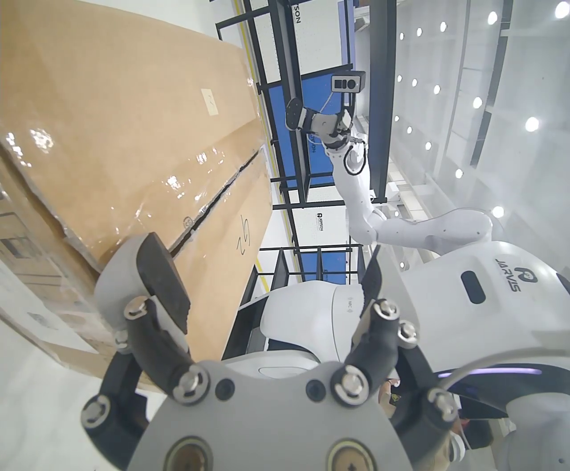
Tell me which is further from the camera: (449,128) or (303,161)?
(449,128)

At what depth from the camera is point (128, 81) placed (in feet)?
0.33

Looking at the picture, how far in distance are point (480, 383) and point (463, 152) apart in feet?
19.14

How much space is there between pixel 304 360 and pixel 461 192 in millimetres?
5744

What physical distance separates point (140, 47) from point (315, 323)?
50.7 centimetres

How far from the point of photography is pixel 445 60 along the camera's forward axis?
161.30 inches

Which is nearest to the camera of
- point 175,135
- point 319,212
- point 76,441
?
point 175,135

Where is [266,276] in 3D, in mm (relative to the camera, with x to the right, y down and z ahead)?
(-63, 419, 2400)

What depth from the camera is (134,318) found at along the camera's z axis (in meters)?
0.07

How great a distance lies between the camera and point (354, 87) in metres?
0.43

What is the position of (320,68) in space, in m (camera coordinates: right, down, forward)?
(0.532, -1.875, 2.270)

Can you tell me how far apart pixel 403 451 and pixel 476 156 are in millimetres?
6068

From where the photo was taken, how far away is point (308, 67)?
7.526ft

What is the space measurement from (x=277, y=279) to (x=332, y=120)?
1358 mm

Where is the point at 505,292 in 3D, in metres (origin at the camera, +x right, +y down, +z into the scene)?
(0.364, 0.083, 0.306)

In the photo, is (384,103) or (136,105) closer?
(136,105)

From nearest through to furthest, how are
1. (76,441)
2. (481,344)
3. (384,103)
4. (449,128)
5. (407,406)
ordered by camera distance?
(407,406)
(76,441)
(481,344)
(384,103)
(449,128)

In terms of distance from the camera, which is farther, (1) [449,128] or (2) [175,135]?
(1) [449,128]

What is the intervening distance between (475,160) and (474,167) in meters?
0.15

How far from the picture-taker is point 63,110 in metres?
0.07

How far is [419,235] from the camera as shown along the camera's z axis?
22.52 inches

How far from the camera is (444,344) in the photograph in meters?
0.34

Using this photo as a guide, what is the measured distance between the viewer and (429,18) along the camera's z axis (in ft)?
13.20
